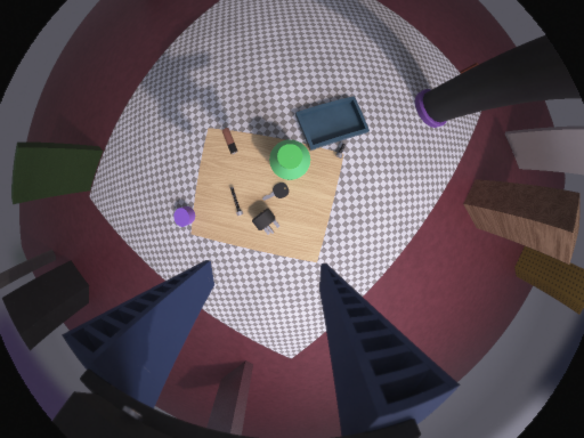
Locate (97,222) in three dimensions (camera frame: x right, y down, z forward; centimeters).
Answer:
(-167.4, 3.4, 108.3)

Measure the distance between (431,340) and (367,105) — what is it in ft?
7.235

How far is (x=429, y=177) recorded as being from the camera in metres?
0.345

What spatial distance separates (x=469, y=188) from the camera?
3.490 ft

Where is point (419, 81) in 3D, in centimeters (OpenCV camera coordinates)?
(29.1, -31.5, 30.0)

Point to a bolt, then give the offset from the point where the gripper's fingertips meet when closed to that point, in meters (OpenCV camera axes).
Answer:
[236,203], offset (-0.084, -0.061, 0.235)

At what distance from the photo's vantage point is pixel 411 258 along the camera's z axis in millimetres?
1158

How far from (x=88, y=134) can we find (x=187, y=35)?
1.722 metres

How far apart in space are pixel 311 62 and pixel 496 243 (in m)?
2.261

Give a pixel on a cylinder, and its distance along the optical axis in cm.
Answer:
[184,216], 32.9 cm

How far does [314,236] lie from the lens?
0.366m

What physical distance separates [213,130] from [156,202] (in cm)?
19.6

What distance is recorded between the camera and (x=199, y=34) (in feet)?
0.892

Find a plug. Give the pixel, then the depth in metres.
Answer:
(265, 221), 0.326 metres

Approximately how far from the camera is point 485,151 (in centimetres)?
99.9

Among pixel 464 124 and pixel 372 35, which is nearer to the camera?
pixel 372 35

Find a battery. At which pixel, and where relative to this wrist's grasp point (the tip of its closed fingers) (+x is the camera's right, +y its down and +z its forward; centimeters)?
(229,140), offset (-9.4, -17.2, 20.8)

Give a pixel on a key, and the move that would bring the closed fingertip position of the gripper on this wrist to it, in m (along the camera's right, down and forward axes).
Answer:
[278, 191], offset (-0.008, -0.083, 0.238)

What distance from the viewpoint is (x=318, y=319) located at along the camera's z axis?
0.406 metres

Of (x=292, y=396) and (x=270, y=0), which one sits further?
(x=292, y=396)

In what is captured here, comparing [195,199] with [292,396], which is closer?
[195,199]

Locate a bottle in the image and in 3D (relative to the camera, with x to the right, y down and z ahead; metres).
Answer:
[290, 160], at (-0.002, -0.070, 0.224)

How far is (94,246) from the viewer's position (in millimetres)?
1125
